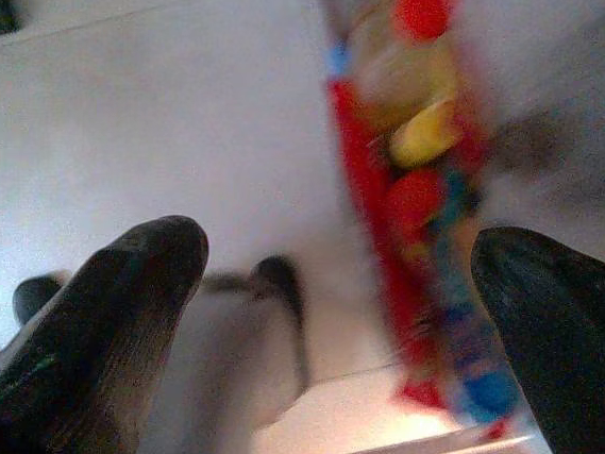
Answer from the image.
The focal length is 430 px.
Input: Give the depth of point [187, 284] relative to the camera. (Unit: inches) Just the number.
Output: 3.7
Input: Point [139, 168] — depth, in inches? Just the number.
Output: 24.9
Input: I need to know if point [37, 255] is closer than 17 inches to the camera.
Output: no
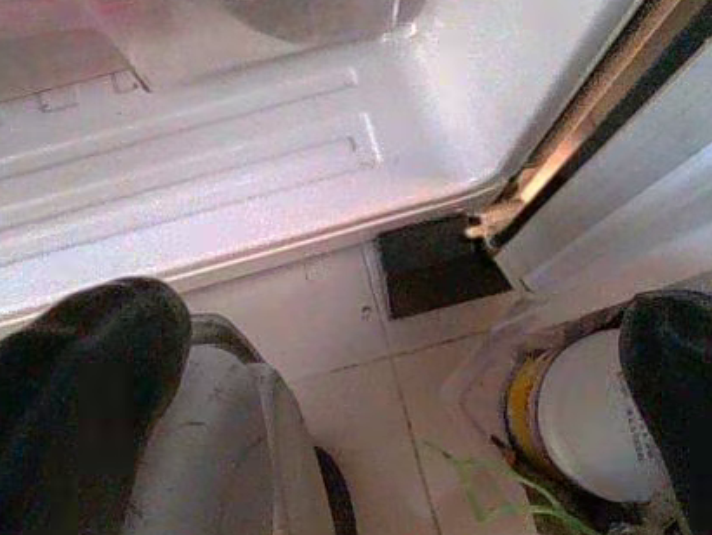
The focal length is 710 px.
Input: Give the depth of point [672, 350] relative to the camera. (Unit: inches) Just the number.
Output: 3.5
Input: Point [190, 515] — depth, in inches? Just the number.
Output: 3.7
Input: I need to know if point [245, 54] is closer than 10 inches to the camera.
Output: no
